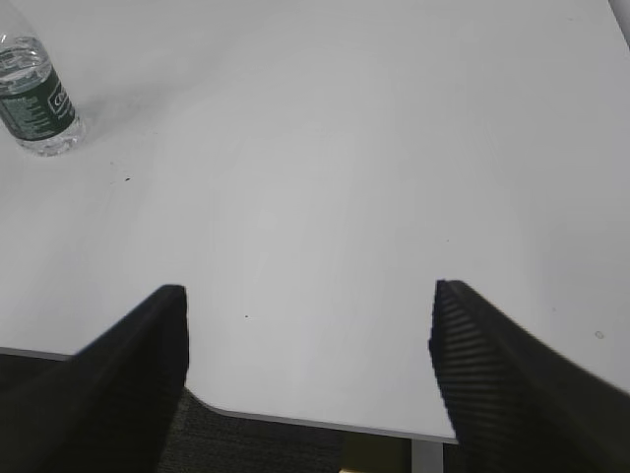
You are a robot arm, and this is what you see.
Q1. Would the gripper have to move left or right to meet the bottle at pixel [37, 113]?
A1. left

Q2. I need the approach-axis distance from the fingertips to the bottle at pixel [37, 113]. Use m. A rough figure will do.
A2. 0.32

